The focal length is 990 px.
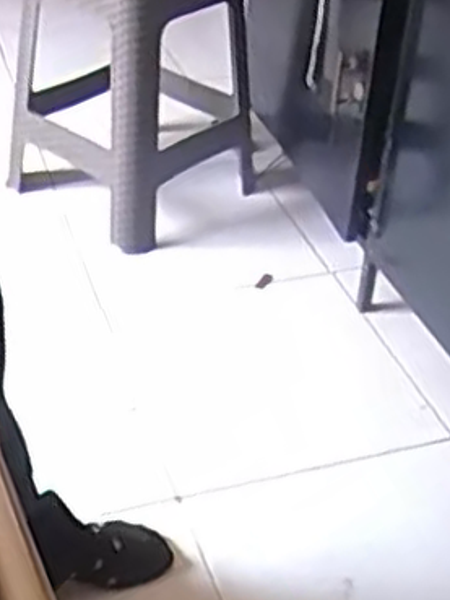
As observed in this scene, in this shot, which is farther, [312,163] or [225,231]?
[225,231]

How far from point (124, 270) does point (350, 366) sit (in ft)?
1.35

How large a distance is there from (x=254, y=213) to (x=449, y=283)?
1.458 feet

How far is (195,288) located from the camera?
64.58 inches

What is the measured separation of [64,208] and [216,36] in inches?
16.24

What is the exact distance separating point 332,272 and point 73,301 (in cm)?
42.7

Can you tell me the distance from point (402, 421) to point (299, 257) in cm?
39.3

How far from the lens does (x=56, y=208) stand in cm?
169.4

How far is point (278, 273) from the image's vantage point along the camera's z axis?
1659 millimetres

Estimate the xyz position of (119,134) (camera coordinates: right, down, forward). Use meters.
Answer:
(-0.171, -0.269, 1.586)

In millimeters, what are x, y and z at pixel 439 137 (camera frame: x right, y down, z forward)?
(372, -282, 1708)

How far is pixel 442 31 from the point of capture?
1718 mm

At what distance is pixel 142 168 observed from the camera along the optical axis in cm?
158.9

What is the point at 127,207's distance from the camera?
1.64 m

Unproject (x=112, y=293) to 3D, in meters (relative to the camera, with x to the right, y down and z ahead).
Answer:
(-0.182, -0.011, 1.615)

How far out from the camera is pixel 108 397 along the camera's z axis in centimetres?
145.1

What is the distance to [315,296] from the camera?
162.9 cm

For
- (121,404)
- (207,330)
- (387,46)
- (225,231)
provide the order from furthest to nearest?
(225,231), (207,330), (121,404), (387,46)

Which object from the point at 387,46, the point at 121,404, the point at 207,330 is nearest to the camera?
the point at 387,46

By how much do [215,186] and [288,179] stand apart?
0.654 feet

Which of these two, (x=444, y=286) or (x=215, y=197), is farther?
(x=215, y=197)

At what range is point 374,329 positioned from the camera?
1.55 metres
